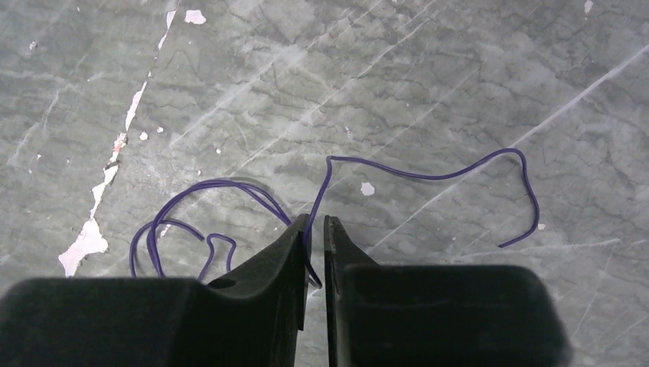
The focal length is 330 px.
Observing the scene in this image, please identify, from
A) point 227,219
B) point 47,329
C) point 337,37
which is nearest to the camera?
point 47,329

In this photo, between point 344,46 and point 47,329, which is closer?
point 47,329

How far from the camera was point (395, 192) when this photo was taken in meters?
0.170

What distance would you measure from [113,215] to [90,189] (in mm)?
16

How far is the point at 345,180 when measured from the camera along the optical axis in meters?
0.167

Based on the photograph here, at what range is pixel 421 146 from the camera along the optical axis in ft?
0.539

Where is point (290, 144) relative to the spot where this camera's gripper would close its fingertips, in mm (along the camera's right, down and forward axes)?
(-14, -37, 12)

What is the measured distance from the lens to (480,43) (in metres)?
0.153

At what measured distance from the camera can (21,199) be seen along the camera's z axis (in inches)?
6.46

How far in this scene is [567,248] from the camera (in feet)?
0.598

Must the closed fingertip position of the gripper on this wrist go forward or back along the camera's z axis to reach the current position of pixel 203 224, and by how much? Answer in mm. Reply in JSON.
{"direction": "forward", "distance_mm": 22}

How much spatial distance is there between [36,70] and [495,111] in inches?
8.45

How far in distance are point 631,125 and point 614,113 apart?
0.011 m

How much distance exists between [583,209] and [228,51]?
198mm

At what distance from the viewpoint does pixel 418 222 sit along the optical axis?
0.574 feet

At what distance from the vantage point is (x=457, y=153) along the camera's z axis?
166 mm

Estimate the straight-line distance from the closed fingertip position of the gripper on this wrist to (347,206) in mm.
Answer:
27

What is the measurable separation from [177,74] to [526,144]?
17.2 centimetres

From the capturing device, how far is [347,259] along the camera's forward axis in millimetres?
91

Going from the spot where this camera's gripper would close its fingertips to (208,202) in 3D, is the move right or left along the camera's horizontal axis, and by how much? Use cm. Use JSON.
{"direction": "left", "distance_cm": 5.6}

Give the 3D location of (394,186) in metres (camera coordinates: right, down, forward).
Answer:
(0.033, 0.003, 0.169)

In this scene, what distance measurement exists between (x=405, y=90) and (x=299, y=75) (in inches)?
1.98

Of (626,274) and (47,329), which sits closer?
(47,329)

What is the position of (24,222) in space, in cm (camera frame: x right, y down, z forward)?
(-15.6, 2.1, 16.7)

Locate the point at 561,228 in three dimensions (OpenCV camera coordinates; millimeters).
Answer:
(126, 26, 179)

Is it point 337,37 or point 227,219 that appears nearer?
point 337,37

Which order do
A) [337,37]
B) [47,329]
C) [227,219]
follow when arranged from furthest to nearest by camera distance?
1. [227,219]
2. [337,37]
3. [47,329]
